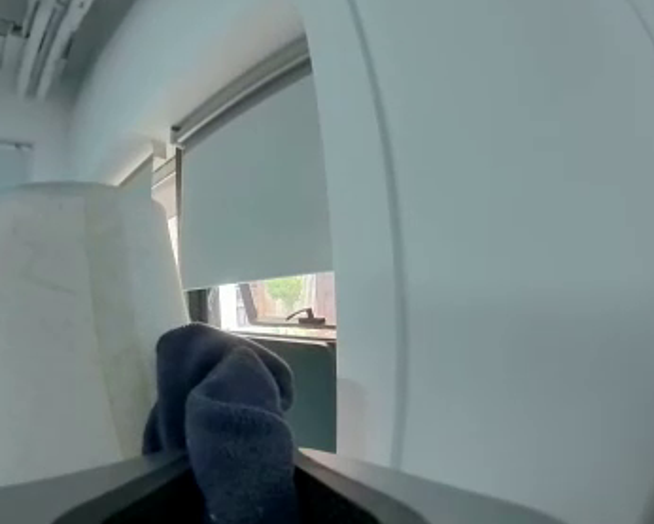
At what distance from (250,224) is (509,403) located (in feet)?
2.34

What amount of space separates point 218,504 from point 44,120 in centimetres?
272.5

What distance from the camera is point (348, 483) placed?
2.56 inches

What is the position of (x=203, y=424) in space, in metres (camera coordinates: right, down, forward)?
(-0.034, 0.046, 0.068)

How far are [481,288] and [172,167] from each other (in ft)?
3.84

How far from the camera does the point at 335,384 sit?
0.37 m

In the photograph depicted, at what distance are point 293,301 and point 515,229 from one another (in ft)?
2.60

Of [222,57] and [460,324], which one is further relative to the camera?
[222,57]

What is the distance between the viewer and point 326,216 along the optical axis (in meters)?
0.68

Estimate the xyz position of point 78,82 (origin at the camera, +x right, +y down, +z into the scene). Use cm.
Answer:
(-182.4, -155.0, 159.3)

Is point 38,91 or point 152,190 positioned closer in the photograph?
point 152,190

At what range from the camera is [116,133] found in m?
0.98

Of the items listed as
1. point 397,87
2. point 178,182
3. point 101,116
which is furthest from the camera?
point 101,116

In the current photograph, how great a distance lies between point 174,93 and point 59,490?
107.6cm

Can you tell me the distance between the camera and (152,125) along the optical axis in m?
0.93

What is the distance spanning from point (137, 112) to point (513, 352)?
126.7cm

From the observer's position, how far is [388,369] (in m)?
0.40

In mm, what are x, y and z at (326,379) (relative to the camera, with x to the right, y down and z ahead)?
(3, 161, 376)

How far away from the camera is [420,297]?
1.301 feet

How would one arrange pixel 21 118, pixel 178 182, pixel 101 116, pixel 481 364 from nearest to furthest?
pixel 481 364, pixel 178 182, pixel 101 116, pixel 21 118

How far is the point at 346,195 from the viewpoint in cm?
45.1

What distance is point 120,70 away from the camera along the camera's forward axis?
1.04 metres

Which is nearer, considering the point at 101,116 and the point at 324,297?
the point at 324,297
